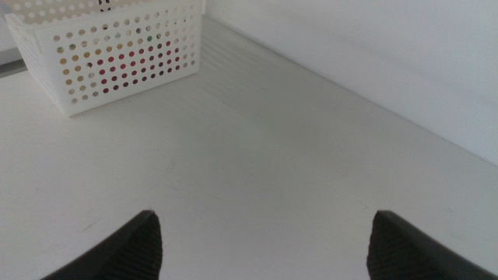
From where the picture was taken, the basket at pixel (x=106, y=49) is about 49 centimetres away.
From the hand's current position, the basket at pixel (x=106, y=49) is to the left.
As shown by the wrist cam, the gripper reaches the basket at pixel (x=106, y=49) in aim by moving up.
